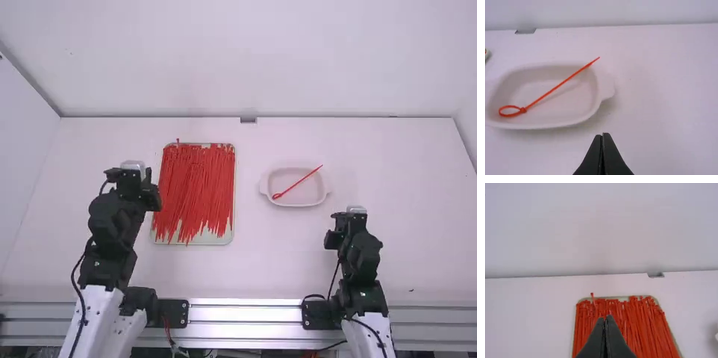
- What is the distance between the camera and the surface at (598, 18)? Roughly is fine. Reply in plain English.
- Roughly 0.49 metres.
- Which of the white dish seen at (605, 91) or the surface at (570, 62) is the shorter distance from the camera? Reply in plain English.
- The white dish seen at (605, 91) is nearer.
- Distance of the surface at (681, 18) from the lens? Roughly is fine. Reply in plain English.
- Around 0.50 metres.
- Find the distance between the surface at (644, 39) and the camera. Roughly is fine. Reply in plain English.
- That's 0.43 metres.
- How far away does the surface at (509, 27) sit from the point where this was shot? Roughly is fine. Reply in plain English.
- That's 0.50 metres.
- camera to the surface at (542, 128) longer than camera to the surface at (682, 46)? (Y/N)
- N
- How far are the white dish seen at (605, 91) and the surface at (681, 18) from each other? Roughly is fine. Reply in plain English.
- I'd say 0.45 metres.
